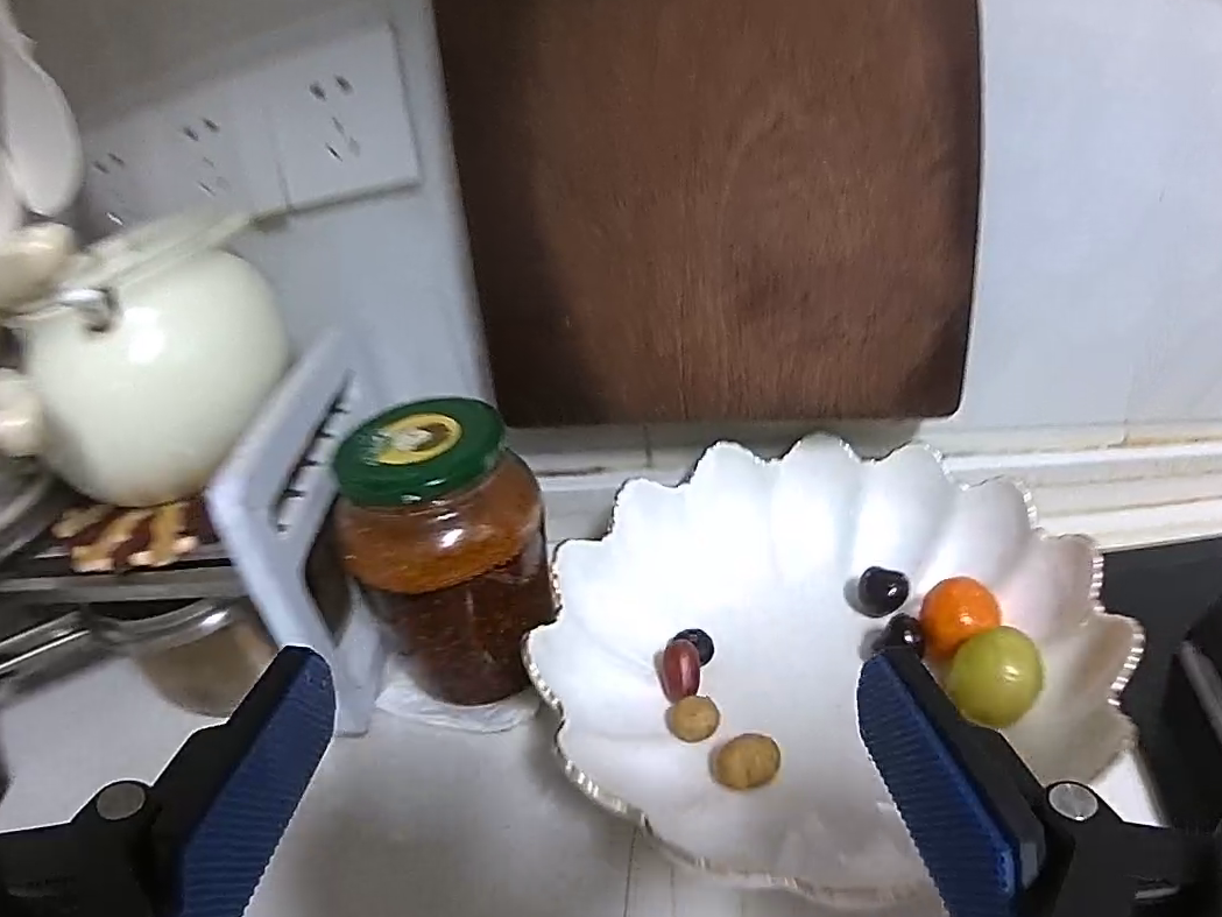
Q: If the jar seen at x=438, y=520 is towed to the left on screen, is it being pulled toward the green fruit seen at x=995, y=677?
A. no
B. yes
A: A
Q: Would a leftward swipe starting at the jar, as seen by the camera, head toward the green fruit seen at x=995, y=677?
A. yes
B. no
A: B
